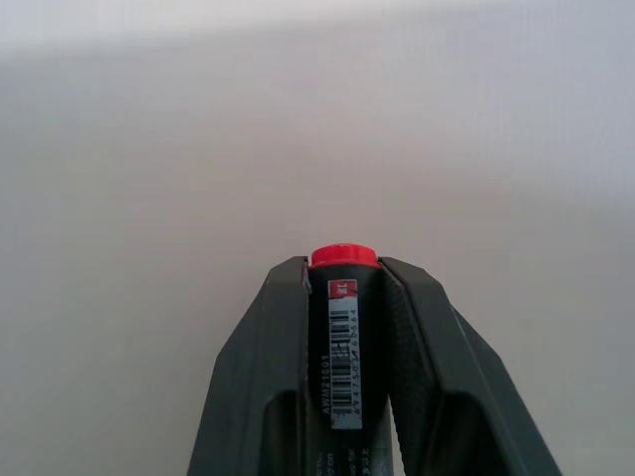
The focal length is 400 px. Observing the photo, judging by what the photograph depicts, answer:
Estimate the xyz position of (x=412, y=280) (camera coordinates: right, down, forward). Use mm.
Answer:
(19, 8, 77)

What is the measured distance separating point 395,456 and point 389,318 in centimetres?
3.1

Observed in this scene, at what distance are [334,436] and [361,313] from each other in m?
0.024

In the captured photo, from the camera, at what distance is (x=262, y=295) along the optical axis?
0.241 feet

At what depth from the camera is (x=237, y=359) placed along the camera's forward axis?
6.3cm

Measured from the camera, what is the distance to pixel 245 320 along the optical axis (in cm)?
6.9

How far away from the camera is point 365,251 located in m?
0.091

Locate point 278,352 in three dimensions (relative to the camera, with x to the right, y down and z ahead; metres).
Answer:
(-0.006, 0.018, 0.062)

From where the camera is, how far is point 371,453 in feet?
0.252

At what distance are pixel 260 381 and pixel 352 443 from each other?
1.19 inches

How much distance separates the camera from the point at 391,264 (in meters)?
0.089

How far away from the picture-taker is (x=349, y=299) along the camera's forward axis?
0.274 feet

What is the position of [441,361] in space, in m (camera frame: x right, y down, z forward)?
(0.019, 0.019, 0.060)

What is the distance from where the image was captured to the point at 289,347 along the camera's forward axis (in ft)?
0.203

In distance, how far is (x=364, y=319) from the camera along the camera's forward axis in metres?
0.082
